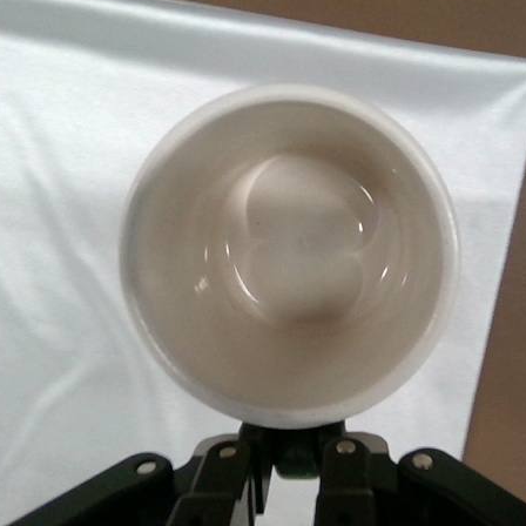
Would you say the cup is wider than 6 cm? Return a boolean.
True
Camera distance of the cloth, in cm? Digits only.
29.8
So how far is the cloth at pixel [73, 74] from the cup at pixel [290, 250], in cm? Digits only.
21.4
